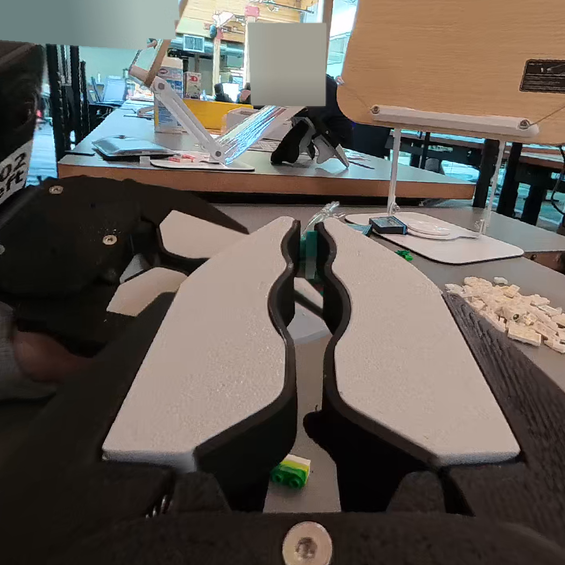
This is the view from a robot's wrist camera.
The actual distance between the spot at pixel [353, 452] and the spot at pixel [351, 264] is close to 44 millimetres.
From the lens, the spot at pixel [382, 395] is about 73 millimetres away.
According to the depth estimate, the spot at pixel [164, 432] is 70 millimetres from the camera.
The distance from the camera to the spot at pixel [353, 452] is 74 millimetres.
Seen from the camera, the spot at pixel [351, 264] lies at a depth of 103 millimetres.
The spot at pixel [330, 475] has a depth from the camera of 208 millimetres.
